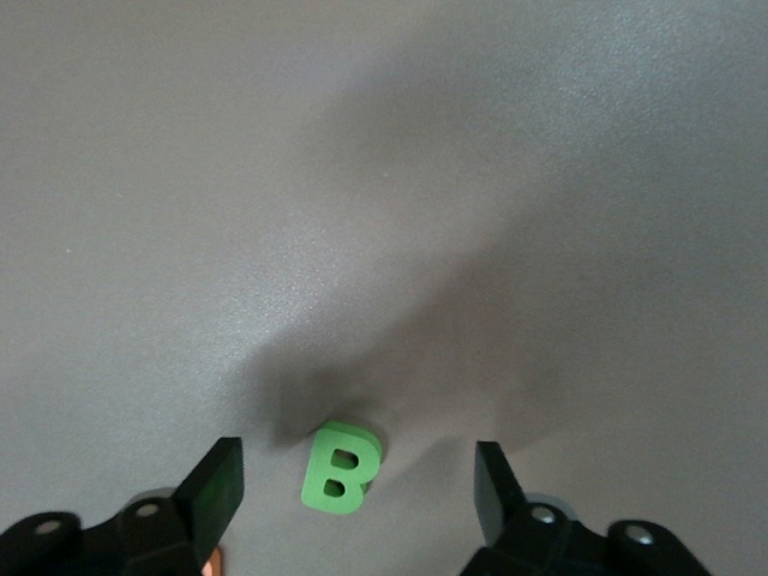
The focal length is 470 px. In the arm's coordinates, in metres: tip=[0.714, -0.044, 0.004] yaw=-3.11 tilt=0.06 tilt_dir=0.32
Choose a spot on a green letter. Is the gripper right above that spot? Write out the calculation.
Green letter: at (341, 467)
Going straight down, the gripper lands at: (358, 468)
Error right in the picture ≈ -0.007 m
Error up in the picture ≈ 0.000 m
Picture right, in the arm's axes = (cos(yaw), sin(yaw)) = (cos(-3.11), sin(-3.11)) = (-1.000, -0.032)
Picture up, in the arm's axes = (-sin(yaw), cos(yaw)) = (0.032, -1.000)
Move = error right * picture right + error up * picture up = -0.007 * (-1.000, -0.032) + 0.000 * (0.032, -1.000) = (0.007, 0.000) m
New position = tip + move = (0.714, -0.044) + (0.007, 0.000) = (0.721, -0.044) m
Distance to move = sqrt(0.007^2 + 0.000^2) = 0.007 m
Lined up (within 0.02 m)? 0.007 < 0.02, so yes
